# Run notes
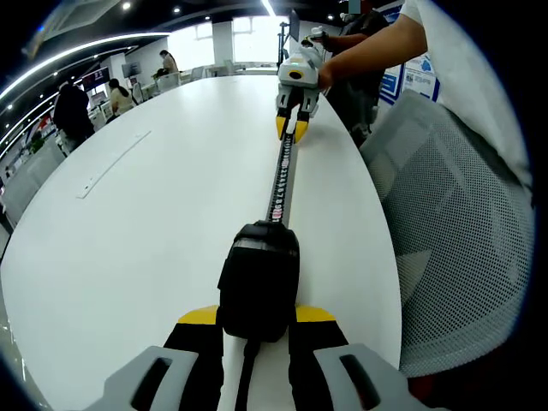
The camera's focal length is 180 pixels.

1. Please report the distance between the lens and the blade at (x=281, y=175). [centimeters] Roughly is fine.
About 27 centimetres
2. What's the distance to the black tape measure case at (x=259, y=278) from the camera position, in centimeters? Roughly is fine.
About 9 centimetres
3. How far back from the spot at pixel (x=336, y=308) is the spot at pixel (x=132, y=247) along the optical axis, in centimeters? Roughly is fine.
About 3 centimetres
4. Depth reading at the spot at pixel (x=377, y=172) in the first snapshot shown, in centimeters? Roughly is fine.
About 31 centimetres
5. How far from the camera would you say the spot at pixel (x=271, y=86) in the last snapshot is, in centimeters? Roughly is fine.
About 84 centimetres
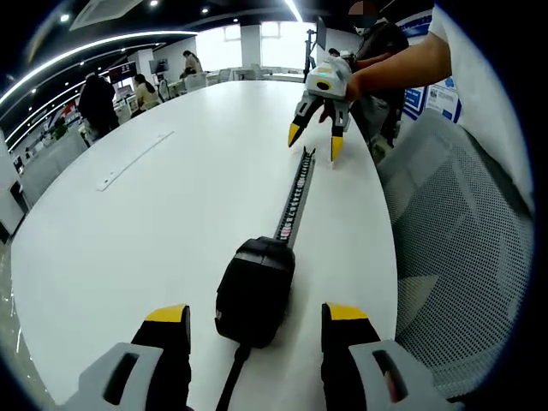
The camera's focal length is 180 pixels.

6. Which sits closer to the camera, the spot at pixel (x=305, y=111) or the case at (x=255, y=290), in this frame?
The case at (x=255, y=290)
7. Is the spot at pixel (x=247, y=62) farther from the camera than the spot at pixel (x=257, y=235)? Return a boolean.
True
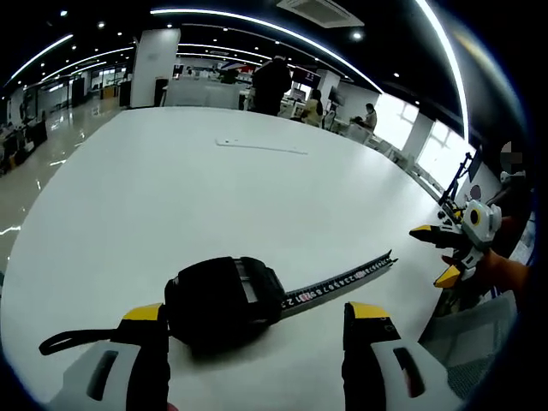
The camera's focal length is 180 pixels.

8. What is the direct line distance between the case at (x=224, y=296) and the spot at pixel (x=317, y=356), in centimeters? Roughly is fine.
About 13 centimetres
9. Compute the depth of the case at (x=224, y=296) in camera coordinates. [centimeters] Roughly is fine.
About 9 centimetres
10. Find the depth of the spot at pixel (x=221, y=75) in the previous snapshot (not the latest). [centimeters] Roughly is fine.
About 339 centimetres
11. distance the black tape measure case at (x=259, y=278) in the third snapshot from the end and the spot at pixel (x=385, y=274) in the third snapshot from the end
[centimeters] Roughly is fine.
About 17 centimetres
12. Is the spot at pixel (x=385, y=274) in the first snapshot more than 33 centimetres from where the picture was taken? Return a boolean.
False
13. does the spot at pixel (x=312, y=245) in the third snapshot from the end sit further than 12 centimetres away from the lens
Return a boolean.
True
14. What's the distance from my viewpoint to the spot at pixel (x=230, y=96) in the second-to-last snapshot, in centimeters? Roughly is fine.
About 81 centimetres
